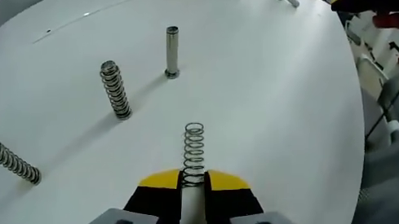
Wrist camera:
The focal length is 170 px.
Q1. will need to grip the spring @ (194, 151), how wide is it
Use centimeters.
A1. 1.7 centimeters

Q2. ok so the white worktop @ (282, 101) and the spring @ (194, 151), which one is further away from the camera in this shot
A2. The white worktop

Q3. So how far is the white worktop @ (282, 101) from the bare pin @ (172, 52), in centimeters?
A3. 13.7 centimeters

